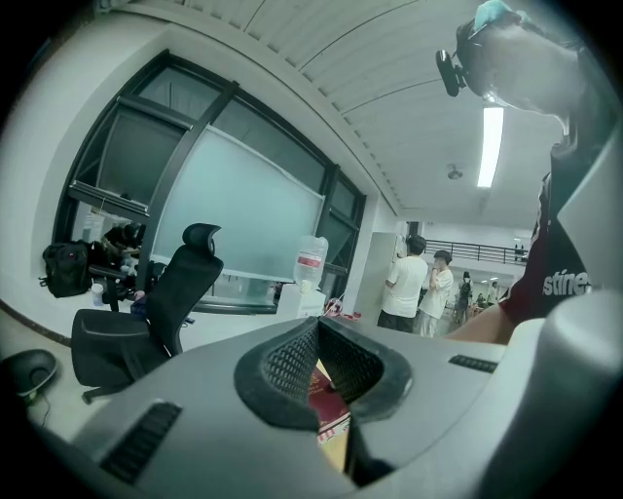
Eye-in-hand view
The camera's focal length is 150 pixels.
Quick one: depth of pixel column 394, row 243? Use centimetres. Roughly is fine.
The camera is 202 cm from pixel column 394, row 243.
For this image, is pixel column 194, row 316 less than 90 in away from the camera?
Yes.
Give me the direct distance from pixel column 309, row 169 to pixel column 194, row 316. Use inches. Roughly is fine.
That's roughly 81 in.
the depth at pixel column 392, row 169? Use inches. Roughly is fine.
Depth: 80 in.
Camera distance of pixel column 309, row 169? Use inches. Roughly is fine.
That's 72 in.
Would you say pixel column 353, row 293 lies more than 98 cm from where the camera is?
Yes.
